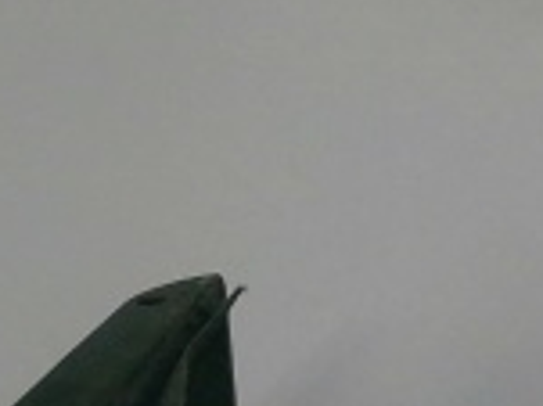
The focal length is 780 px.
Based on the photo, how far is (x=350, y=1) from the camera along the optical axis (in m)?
0.24

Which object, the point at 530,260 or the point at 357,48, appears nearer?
the point at 530,260

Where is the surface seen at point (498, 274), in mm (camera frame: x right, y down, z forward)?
(47, 15, 158)

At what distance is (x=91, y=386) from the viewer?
79 mm

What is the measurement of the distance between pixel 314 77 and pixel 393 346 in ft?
0.30

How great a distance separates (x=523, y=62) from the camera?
7.97 inches

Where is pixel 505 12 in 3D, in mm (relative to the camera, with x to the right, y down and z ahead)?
(66, -54, 219)

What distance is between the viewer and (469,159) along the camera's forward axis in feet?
0.60

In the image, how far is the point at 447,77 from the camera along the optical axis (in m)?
0.21

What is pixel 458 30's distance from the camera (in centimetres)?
21.9

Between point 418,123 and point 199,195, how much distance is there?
0.186 feet

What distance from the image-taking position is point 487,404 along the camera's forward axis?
13.8 centimetres

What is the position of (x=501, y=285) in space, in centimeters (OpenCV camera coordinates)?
(4.7, 1.7, 15.6)

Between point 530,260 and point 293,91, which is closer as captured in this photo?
point 530,260

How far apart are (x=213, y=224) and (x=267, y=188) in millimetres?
16

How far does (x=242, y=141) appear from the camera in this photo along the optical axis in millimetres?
208

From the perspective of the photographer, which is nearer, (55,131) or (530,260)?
(530,260)

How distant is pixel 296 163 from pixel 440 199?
0.04 meters

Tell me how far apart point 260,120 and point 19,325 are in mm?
77

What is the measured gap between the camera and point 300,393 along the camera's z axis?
0.497 ft

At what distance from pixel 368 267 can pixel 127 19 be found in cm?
13.2
